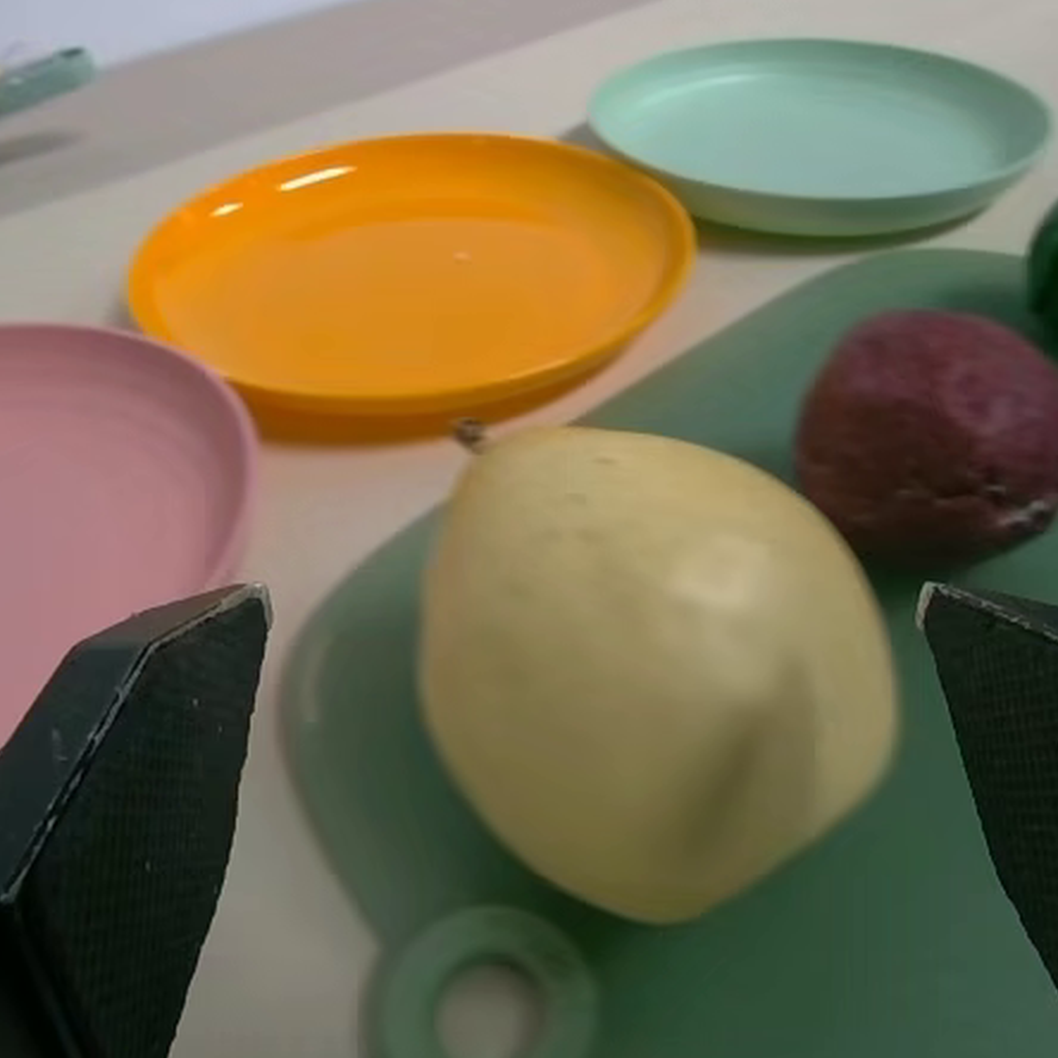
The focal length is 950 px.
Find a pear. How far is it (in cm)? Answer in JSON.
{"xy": [661, 680], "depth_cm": 12.6}
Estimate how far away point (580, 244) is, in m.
0.36
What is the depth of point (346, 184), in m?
0.39
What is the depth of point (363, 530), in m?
0.24
